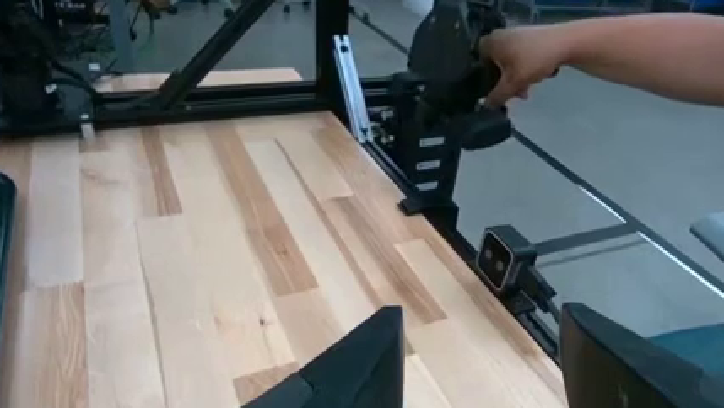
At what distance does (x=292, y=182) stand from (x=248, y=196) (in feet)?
0.178

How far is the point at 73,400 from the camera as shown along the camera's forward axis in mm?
379

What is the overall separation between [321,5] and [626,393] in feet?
2.396

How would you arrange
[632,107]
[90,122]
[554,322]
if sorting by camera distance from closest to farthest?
[554,322], [90,122], [632,107]

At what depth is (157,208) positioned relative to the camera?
0.579 meters

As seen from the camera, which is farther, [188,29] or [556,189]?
[188,29]

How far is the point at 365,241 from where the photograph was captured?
0.546m

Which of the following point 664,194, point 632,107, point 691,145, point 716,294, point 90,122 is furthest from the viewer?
point 632,107

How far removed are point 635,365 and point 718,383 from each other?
1.1cm

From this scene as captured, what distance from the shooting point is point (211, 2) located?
153.53 inches

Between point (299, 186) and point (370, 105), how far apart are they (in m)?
0.264

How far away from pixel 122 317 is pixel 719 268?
7.208 feet

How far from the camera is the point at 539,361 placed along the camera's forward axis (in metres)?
0.417

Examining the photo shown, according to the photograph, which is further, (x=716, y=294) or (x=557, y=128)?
(x=557, y=128)

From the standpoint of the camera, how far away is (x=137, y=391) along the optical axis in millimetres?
386

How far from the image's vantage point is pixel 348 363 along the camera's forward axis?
78 millimetres

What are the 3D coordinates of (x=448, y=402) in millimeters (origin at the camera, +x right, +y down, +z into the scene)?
(62, 142, 382)

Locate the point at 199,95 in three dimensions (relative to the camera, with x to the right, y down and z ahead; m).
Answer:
(-0.217, -0.148, 0.791)

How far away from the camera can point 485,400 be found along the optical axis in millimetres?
383

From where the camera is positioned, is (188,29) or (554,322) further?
(188,29)

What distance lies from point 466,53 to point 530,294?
214 mm

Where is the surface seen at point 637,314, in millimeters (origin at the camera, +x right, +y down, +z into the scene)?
(931, 373, 1731)

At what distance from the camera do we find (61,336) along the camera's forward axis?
427 mm
